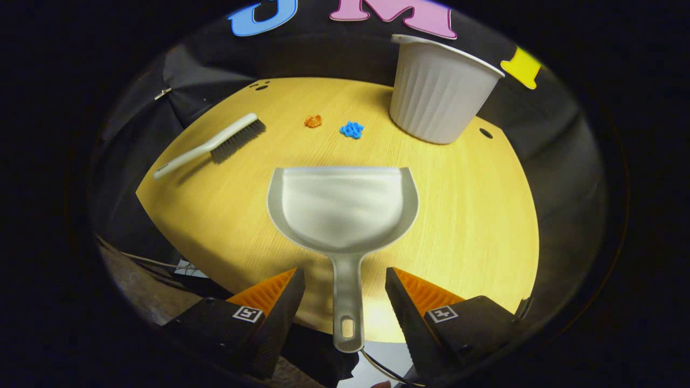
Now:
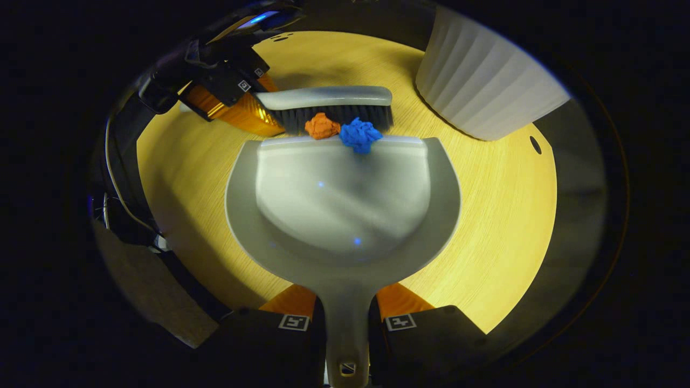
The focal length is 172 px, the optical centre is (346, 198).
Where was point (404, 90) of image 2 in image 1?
[384, 125]
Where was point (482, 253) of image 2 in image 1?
[480, 210]
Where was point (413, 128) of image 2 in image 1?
[402, 148]
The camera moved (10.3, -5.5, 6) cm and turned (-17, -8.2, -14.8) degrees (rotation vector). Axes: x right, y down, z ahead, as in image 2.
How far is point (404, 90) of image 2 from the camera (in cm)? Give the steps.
Match in image 1: (384, 125)
Lens distortion: too large to triangulate
Estimated depth ≈ 20.6 cm
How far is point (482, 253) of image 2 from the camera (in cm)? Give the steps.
Match in image 1: (480, 210)
Lens distortion: too large to triangulate
Estimated depth ≈ 15.8 cm
